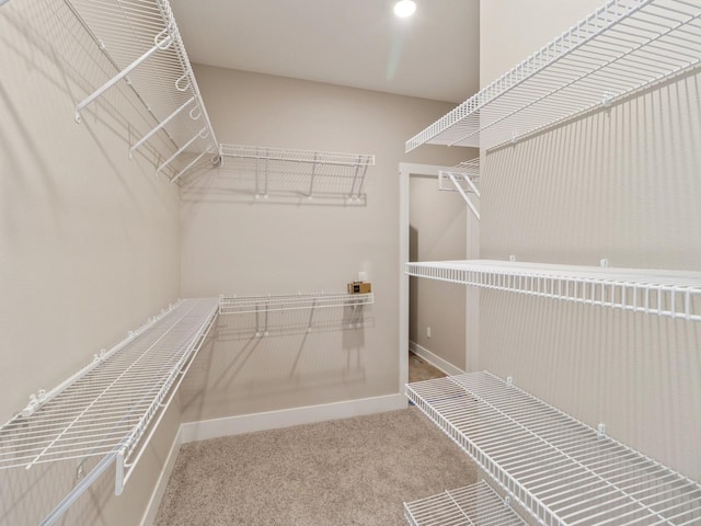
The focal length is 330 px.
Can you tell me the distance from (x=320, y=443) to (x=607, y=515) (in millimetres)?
1708

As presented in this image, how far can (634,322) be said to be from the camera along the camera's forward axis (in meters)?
0.76

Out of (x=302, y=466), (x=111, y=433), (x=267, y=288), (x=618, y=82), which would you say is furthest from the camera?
(x=267, y=288)

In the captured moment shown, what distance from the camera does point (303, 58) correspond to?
2.07 meters

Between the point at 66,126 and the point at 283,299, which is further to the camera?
the point at 283,299

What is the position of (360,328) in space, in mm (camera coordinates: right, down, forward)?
(82, 515, 2574)

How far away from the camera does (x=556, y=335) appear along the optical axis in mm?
967

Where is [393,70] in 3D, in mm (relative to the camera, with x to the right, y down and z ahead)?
(296, -1314, 2227)

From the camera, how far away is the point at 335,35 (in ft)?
6.07

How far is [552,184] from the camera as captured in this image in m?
0.98

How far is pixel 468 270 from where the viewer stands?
0.85 m

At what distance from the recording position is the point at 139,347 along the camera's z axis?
1187mm

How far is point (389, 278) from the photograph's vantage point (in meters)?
2.63

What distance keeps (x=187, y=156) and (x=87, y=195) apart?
130 centimetres

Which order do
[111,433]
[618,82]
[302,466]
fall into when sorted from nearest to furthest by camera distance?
[111,433] < [618,82] < [302,466]

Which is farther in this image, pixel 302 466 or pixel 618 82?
pixel 302 466

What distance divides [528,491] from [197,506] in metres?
1.70

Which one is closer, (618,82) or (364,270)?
(618,82)

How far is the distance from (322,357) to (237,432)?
30.2 inches

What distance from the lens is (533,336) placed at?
1.05 m

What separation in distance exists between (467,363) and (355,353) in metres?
1.15

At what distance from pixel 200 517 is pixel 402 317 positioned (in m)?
1.77

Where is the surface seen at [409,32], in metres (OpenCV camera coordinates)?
(0.33, -1.30, 1.83)
